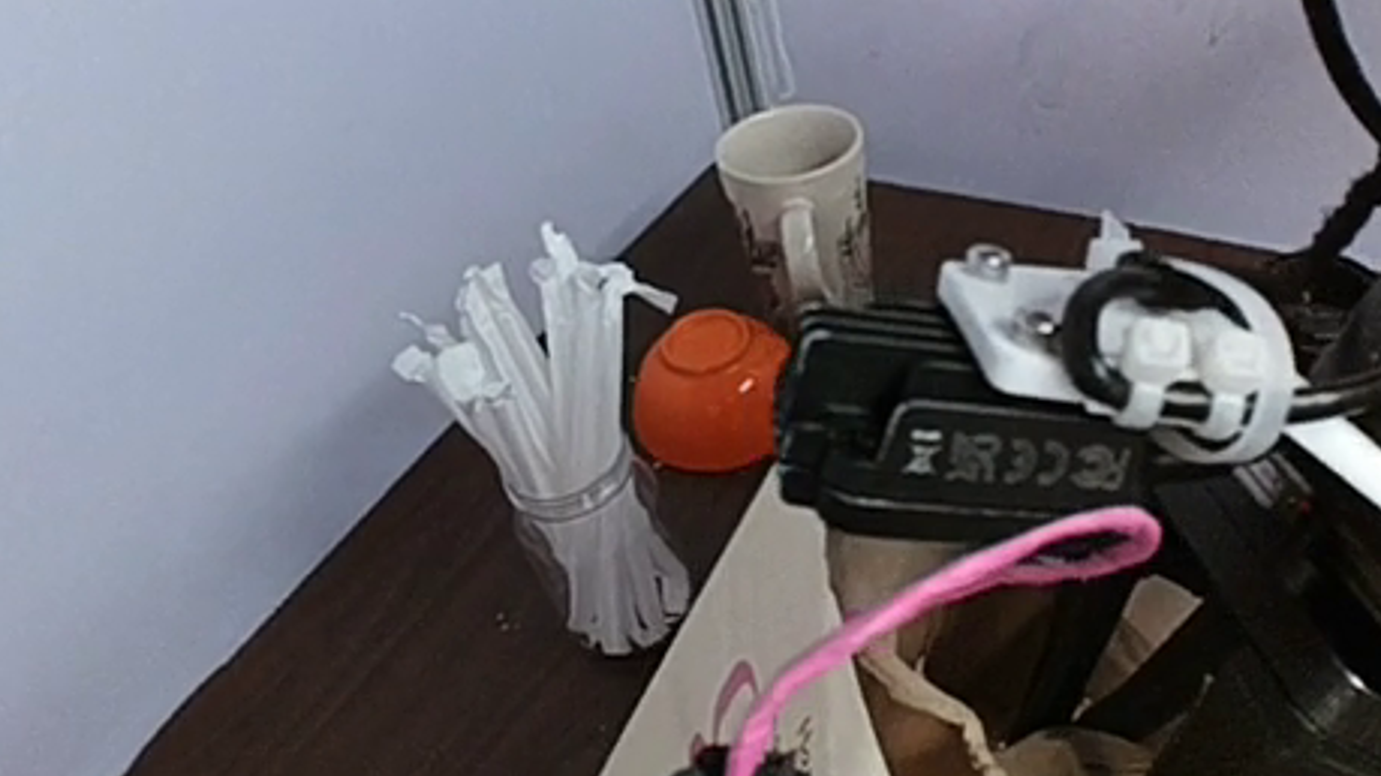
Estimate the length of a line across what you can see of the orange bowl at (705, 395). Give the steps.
True size: about 9.8 cm
Opposite edges: (697, 469), (719, 311)
Apparent size = sqrt((719 - 697)^2 + (469 - 311)^2) = 160 px
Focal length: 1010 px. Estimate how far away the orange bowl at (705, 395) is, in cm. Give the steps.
Distance from the camera = focal length * true size / apparent size = 1010 * 9.8 / 160 = 61.9 cm
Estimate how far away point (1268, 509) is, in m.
0.143
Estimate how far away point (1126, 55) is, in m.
0.695
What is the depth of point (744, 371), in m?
0.599
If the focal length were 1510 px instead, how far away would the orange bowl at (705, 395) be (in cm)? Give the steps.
Distance from the camera = focal length * true size / apparent size = 1510 * 9.8 / 160 = 92.5 cm
